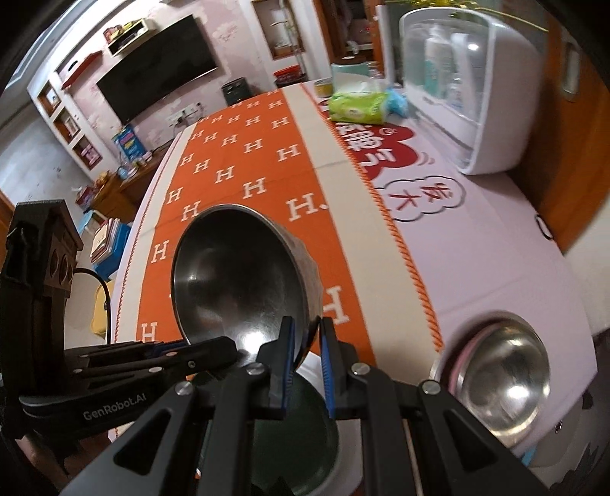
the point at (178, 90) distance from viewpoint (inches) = 56.1
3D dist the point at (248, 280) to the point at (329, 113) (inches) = 19.2
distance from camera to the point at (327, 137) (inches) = 17.9
